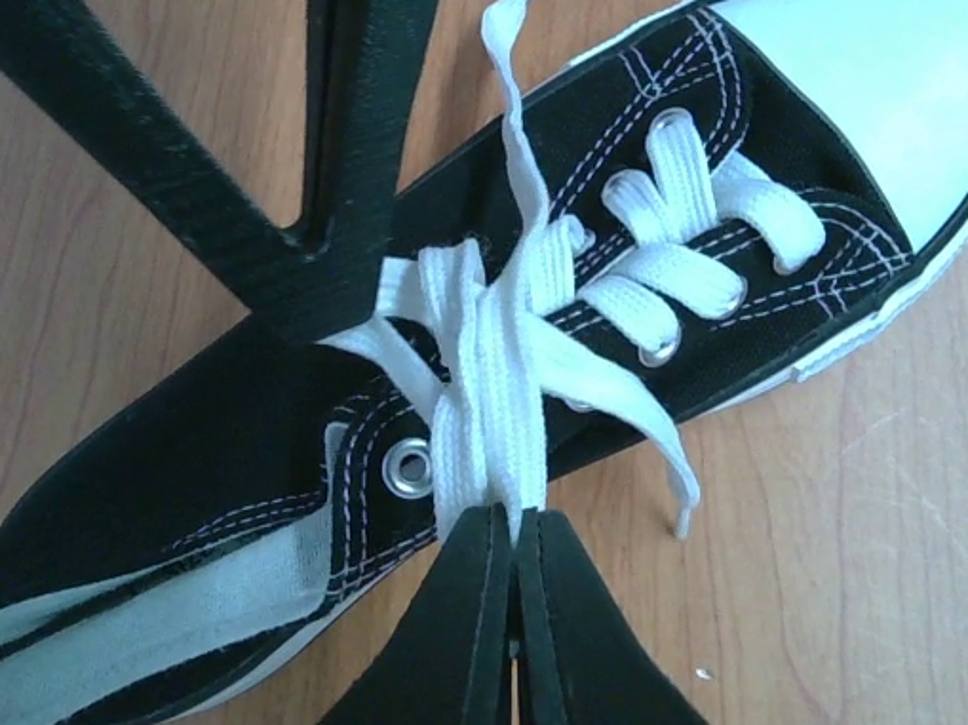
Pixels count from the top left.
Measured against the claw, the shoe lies right.
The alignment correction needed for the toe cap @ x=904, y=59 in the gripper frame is 80 mm right and 50 mm up.
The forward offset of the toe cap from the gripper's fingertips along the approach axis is 86 mm.
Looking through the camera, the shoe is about 149 mm away.
